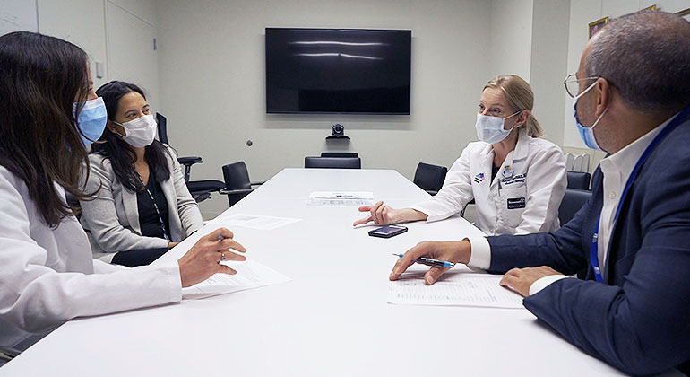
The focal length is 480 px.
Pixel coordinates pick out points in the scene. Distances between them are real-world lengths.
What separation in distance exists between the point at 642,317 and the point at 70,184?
50.7 inches

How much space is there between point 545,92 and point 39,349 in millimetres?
4469

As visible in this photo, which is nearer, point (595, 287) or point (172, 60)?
point (595, 287)

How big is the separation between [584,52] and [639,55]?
143 mm

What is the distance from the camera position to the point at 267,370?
0.76m

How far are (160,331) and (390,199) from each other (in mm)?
1760

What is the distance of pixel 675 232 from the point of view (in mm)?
731

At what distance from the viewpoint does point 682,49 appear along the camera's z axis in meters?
0.84

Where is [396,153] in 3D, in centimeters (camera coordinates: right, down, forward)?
(62, -43, 575)

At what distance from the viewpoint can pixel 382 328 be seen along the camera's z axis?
92 cm

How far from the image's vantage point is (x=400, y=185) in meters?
3.20

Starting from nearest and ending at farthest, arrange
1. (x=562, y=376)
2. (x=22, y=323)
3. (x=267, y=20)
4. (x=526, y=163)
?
(x=562, y=376), (x=22, y=323), (x=526, y=163), (x=267, y=20)

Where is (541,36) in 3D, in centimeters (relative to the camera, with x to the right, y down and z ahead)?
(179, -138, 437)

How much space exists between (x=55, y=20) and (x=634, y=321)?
13.6ft

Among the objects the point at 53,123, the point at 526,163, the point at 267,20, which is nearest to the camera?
the point at 53,123

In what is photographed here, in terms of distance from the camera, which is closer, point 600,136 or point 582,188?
point 600,136

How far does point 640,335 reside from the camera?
711 millimetres

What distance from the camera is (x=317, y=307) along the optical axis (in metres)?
1.02

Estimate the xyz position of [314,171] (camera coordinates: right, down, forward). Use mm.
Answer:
(-264, -142, 4090)

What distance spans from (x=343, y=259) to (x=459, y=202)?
946 millimetres

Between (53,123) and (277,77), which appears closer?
(53,123)

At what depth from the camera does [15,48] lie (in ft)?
3.82

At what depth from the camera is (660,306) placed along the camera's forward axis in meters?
0.71
